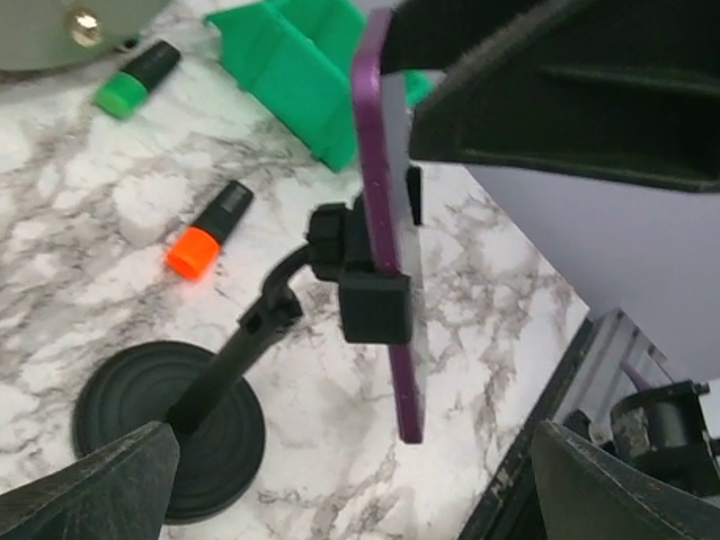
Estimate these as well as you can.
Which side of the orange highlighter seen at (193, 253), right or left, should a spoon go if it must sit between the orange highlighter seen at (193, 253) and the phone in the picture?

right

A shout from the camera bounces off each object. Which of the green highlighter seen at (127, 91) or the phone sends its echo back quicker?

the phone

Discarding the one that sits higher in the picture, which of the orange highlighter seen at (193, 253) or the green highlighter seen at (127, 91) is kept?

the orange highlighter

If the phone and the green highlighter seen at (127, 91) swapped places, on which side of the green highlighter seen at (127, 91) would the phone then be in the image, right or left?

left

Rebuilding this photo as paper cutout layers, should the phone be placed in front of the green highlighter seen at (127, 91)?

yes

